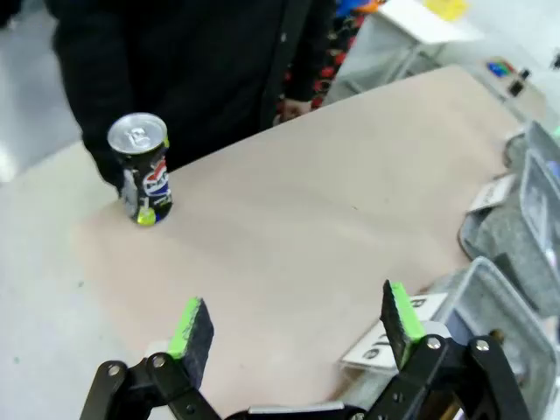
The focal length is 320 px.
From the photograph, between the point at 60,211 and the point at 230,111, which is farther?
the point at 60,211

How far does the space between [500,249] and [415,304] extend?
0.585 feet

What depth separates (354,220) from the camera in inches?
15.97

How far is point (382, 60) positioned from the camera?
2.179 m

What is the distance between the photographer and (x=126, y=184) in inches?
11.09

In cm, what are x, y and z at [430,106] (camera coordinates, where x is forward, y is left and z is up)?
(64.7, -34.3, 25.1)

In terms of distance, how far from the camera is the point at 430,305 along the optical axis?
0.295 meters

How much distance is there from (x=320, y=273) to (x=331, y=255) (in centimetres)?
2.8

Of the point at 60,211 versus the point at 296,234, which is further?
the point at 60,211

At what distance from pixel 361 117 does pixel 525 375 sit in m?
0.506

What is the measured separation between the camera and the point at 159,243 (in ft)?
1.046

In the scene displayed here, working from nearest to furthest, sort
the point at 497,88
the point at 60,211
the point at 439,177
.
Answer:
the point at 439,177 < the point at 60,211 < the point at 497,88

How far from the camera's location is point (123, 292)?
0.921 feet

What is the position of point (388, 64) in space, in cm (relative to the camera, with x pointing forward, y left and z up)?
(221.8, -84.5, 119.2)

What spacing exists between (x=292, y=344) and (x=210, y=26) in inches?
14.20

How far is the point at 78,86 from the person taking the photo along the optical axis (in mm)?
290

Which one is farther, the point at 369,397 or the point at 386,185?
the point at 386,185

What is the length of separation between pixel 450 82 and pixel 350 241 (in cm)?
70.1

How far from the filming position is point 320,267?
0.355m

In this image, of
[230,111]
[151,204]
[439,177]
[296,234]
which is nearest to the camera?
[151,204]

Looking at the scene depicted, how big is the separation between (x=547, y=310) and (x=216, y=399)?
1.575 feet

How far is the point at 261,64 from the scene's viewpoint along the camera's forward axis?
410 mm

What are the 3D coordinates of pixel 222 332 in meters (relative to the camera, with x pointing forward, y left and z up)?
(0.289, 0.056, -0.113)
